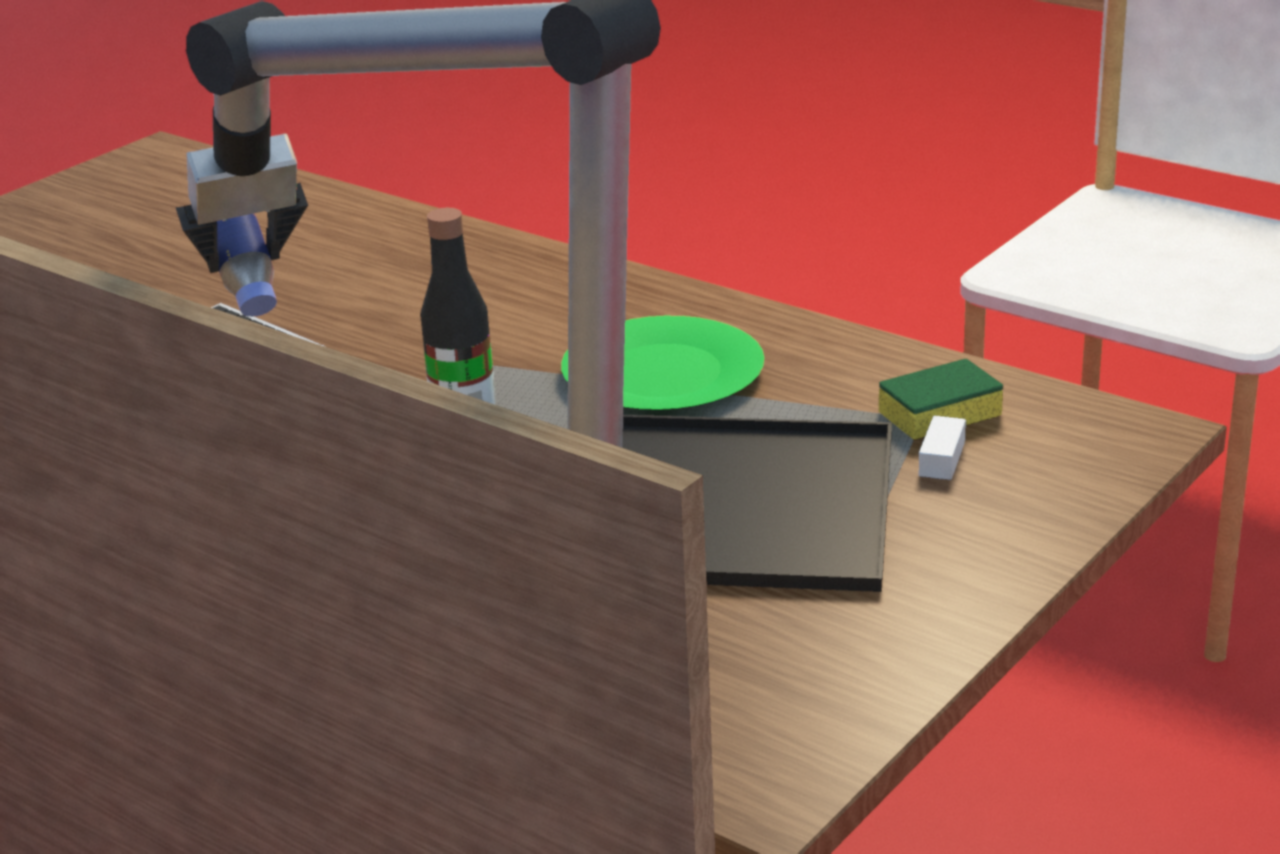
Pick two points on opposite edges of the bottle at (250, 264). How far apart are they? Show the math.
True size ≈ 4.1 cm
Edge pixels: (220, 274), (269, 258)
Apparent size = √((269 − 220)² + (274 − 258)²) = 52 px
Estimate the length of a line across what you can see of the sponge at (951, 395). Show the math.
True size ≈ 11.1 cm
Edge pixels: (882, 414), (1000, 382)
Apparent size = √((1000 − 882)² + (414 − 382)²) = 122 px
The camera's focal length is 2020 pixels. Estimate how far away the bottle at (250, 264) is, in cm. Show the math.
Distance = focal length × true size / apparent size = 2020 × 4.1 / 52 = 159.3 cm
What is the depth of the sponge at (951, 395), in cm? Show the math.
Distance = focal length × true size / apparent size = 2020 × 11.1 / 122 = 183.8 cm
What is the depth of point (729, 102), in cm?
466.0
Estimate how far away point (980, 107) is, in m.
4.561
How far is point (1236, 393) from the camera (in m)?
2.512
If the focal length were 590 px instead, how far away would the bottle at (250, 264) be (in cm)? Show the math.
Distance = focal length × true size / apparent size = 590 × 4.1 / 52 = 46.5 cm
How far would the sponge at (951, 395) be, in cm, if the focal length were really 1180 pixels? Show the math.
Distance = focal length × true size / apparent size = 1180 × 11.1 / 122 = 107.4 cm
